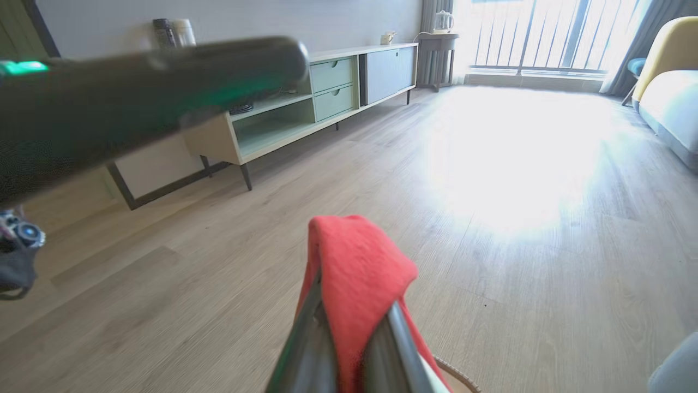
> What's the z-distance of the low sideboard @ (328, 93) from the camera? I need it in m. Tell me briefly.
It's about 1.55 m away.
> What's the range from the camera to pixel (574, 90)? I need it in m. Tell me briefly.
Depth: 2.63 m.
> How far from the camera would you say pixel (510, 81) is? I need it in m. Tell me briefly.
Roughly 2.92 m from the viewpoint.
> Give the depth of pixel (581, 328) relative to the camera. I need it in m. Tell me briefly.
The depth is 0.60 m.
